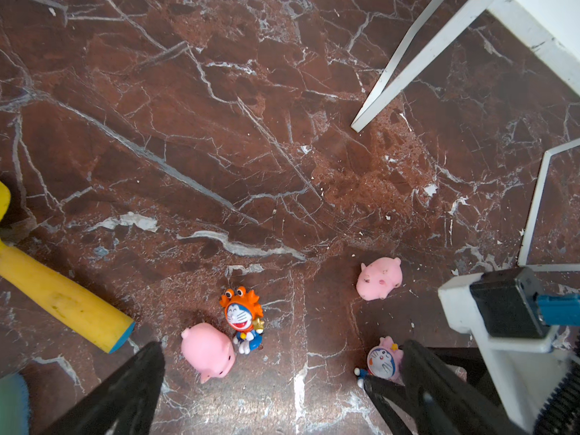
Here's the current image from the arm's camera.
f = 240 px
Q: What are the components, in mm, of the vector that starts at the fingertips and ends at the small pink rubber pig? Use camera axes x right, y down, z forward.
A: (-58, 49, 98)
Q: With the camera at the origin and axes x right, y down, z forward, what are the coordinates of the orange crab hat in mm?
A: (-33, 81, 203)
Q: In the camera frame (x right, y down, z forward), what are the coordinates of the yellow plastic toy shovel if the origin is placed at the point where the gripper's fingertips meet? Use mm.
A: (-190, -22, 77)
